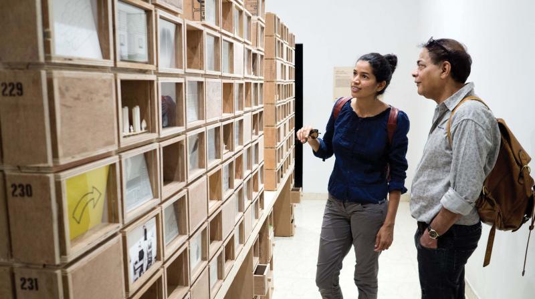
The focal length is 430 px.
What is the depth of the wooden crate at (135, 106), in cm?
108.3
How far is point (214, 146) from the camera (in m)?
1.697
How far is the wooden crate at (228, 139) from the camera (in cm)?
188.7
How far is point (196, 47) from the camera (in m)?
1.462
